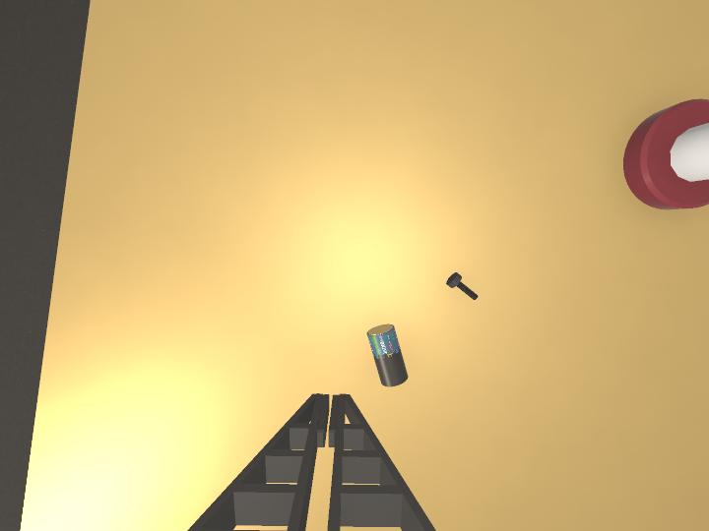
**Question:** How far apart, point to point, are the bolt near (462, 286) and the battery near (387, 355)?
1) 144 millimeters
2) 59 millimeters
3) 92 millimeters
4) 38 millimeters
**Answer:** 3

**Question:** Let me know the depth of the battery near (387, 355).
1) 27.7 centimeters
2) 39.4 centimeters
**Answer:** 1

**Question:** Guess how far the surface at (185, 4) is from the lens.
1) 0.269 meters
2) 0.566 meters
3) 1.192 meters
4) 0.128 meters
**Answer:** 1

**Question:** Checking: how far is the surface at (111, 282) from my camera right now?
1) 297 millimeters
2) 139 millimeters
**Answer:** 1

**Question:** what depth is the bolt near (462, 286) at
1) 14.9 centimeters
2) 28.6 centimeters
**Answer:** 2

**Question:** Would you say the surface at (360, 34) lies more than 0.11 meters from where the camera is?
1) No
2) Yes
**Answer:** 2

